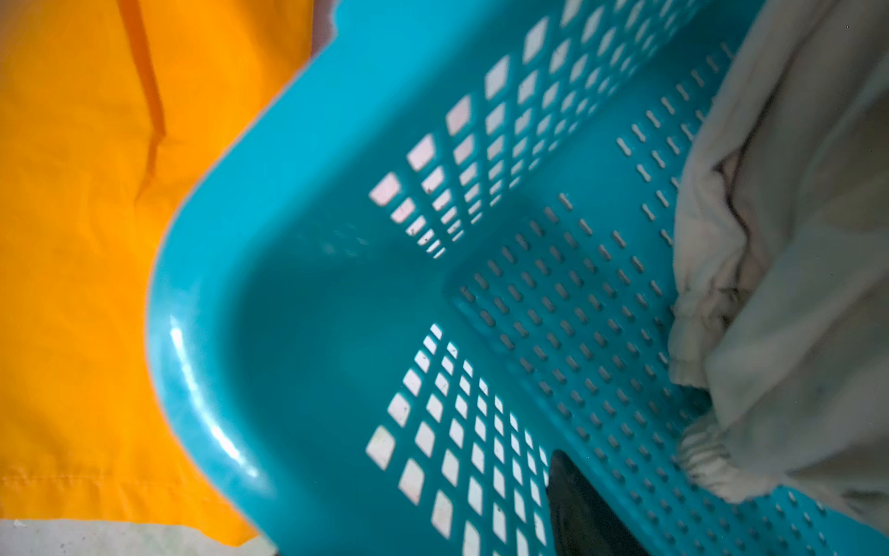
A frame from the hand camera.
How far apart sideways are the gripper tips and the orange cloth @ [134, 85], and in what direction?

130 mm to the left

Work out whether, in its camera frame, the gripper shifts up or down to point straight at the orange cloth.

up

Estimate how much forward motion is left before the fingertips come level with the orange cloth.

approximately 92 mm

